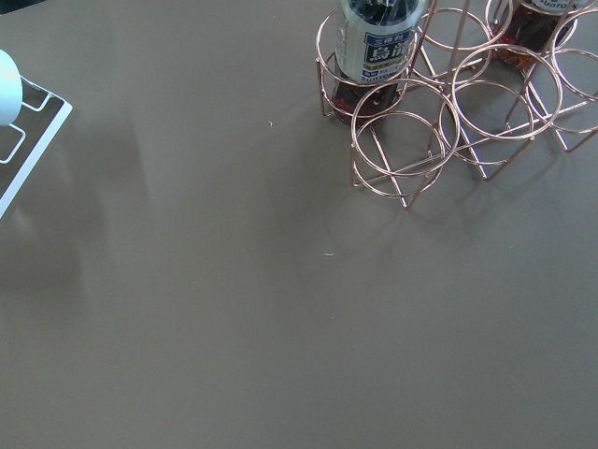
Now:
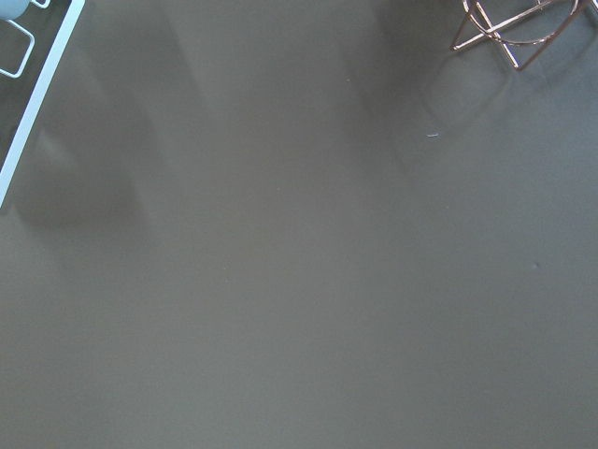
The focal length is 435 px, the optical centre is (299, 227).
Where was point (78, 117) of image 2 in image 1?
[47, 200]
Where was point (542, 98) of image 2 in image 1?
[424, 235]
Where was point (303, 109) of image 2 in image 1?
[227, 218]
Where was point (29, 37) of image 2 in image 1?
[21, 133]
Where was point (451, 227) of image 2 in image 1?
[333, 335]
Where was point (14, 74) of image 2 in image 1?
[4, 160]
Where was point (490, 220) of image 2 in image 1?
[366, 333]
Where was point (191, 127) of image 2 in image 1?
[134, 221]
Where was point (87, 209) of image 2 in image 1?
[39, 276]
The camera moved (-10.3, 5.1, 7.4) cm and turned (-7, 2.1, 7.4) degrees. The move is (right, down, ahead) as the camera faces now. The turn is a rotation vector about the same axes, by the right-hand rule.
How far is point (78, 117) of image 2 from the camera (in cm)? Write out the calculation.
In image 1: (47, 200)
Lens distortion: small
With the camera's turn undone = (47, 200) rotated by (7, -2.1, -7.4) degrees = (17, 180)
Disparity in y = 180 - 117 = 63 px
Pixels from centre = 180 - 227 = -47 px
Depth = (focal length * move down - pixels from centre * move ahead) / disparity = (435 * 5.1 - (-47) * 7.4) / 63 = (2218.5 - (-347.8)) / 63 = 2566.3 / 63 = 40.7 cm
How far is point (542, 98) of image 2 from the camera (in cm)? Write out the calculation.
In image 1: (424, 235)
Lens distortion: small
With the camera's turn undone = (424, 235) rotated by (7, -2.1, -7.4) degrees = (404, 167)
Disparity in x = 404 - 542 = -138 px
Pixels from centre = 404 - 299 = 105 px
Depth = (focal length * move right - pixels from centre * move ahead) / disparity = (435 * (-10.3) - 105 * 7.4) / (-138) = (-4480.5 - 777) / (-138) = -5257.5 / (-138) = 38.1 cm
